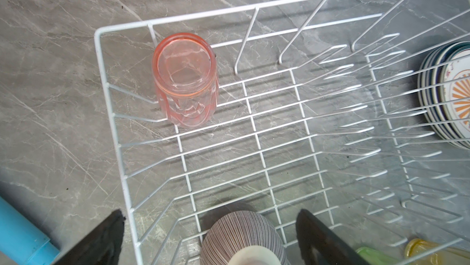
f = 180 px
**Question:** Which way should the gripper move sideways to get away from the light-blue cylinder, left or right?
**Answer:** Right

**Question:** To put the dish rack at (317, 136) where the light-blue cylinder is, should it go right or left in the photo?
**Answer:** Left

**Question:** Going from the light-blue cylinder at (30, 249) to the small striped bowl at (242, 229), what are the camera-frame left/right, up/down and forward/back distances?
**Answer:** 25.2 centimetres right, 1.9 centimetres up, 0.6 centimetres forward

